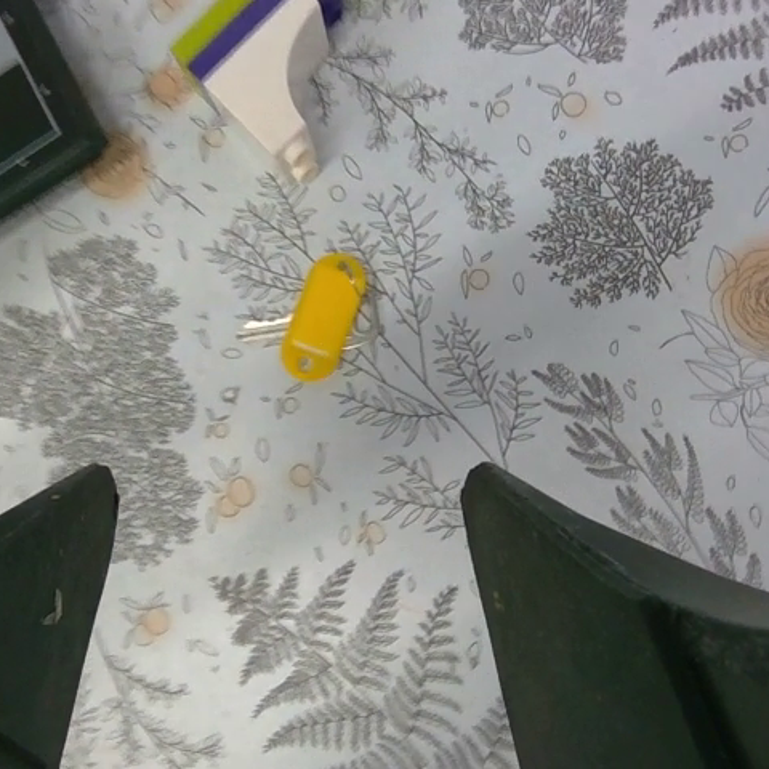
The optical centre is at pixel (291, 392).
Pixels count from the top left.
**Measured from the gripper fingertips, where does the yellow key sit? Use mm and the camera axes x right, y down, z forward, and give x, y, z.**
16, -58, 106

